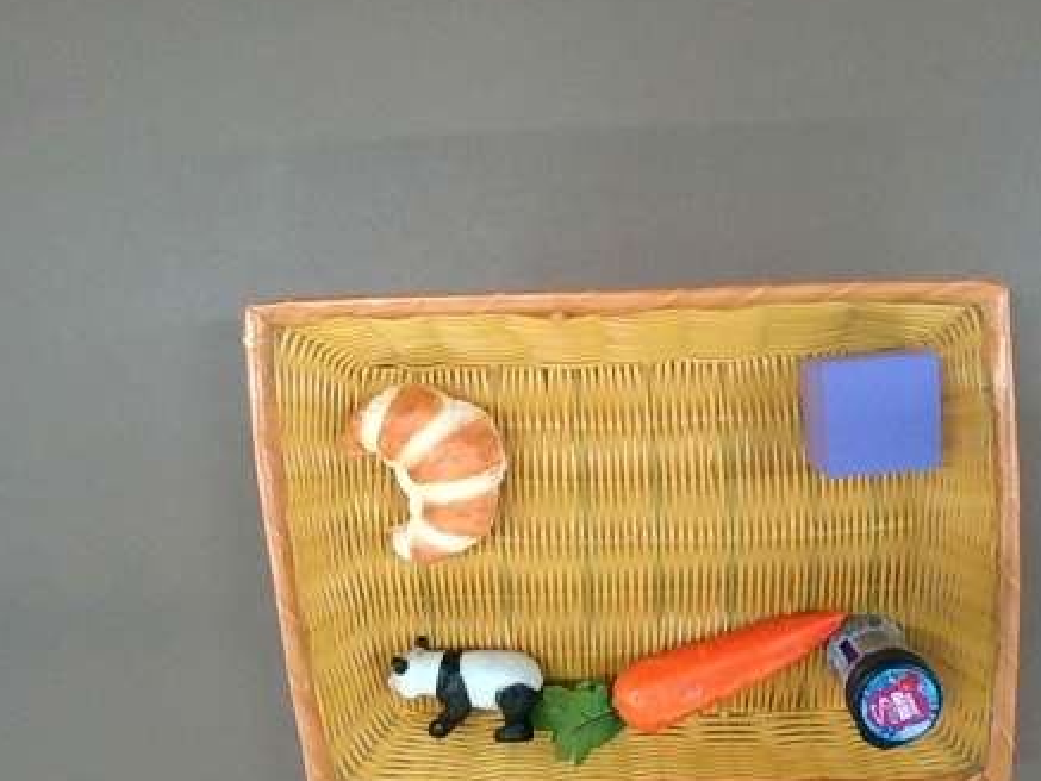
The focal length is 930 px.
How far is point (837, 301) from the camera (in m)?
0.47
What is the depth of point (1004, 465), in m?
0.48
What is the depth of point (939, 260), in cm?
53.1
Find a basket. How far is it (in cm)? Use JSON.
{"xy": [668, 520], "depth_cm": 55.1}
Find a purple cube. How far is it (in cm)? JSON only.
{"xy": [868, 403], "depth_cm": 47.6}
